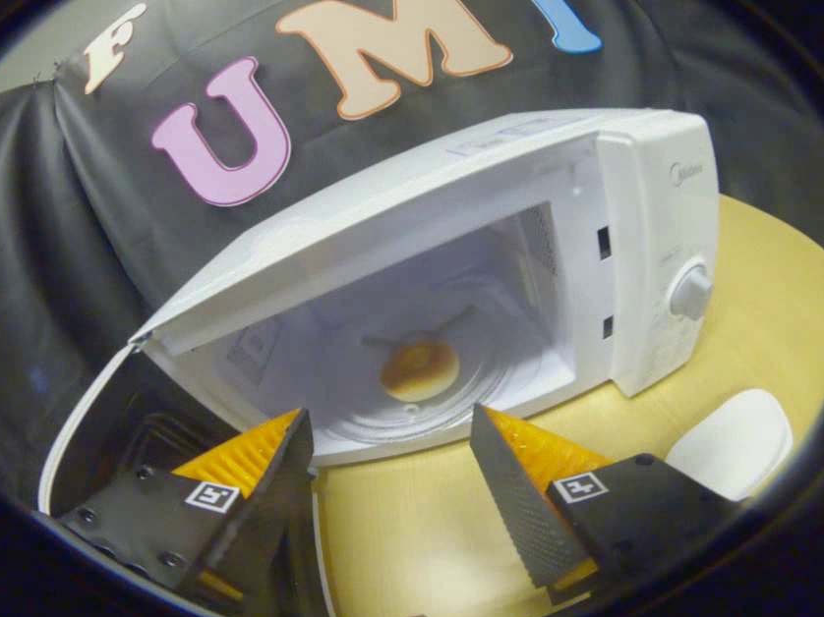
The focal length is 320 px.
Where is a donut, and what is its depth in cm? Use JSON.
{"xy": [421, 366], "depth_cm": 31.4}
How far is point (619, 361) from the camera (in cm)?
20.2
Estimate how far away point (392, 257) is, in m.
0.152
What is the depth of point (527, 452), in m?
0.091
